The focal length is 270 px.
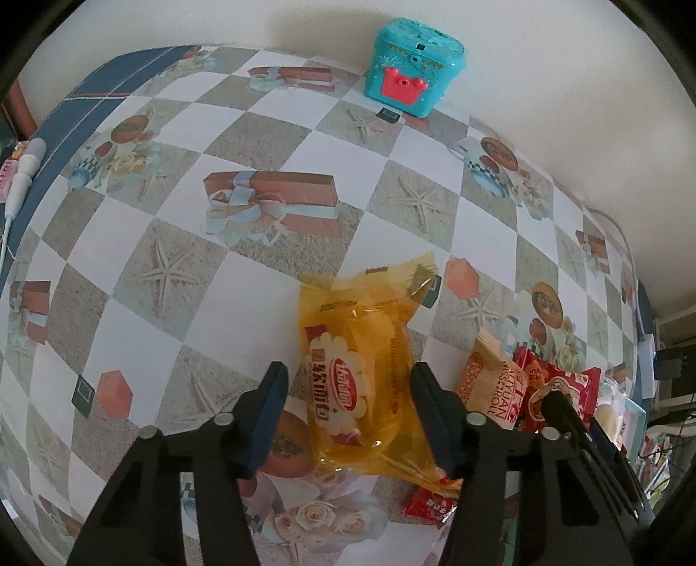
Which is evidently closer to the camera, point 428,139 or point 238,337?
point 238,337

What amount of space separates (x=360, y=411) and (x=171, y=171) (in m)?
0.20

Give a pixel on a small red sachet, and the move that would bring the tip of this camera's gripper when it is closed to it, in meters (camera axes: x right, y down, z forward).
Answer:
(428, 504), offset (0.049, 0.088, -0.010)

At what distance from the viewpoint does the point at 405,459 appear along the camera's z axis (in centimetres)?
9.9

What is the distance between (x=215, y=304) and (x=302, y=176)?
0.10 metres

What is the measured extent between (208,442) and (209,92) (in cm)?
28.8

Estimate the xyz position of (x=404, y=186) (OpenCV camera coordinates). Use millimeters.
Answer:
(43, -85, 185)

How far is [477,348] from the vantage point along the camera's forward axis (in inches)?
5.49

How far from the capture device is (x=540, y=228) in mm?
214

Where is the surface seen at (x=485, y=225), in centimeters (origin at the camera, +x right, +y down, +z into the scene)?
(11.3, -6.1, 19.3)

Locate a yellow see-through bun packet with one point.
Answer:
(360, 369)

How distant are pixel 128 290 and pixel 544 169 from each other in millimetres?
443

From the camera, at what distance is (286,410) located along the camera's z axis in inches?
5.16

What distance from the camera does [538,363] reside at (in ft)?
0.50

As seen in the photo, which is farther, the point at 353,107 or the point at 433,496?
the point at 353,107

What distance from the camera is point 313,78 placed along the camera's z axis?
206 mm

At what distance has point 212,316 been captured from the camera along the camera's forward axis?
13.5cm

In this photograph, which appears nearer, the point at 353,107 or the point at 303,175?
the point at 303,175

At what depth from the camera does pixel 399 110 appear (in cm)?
21.5
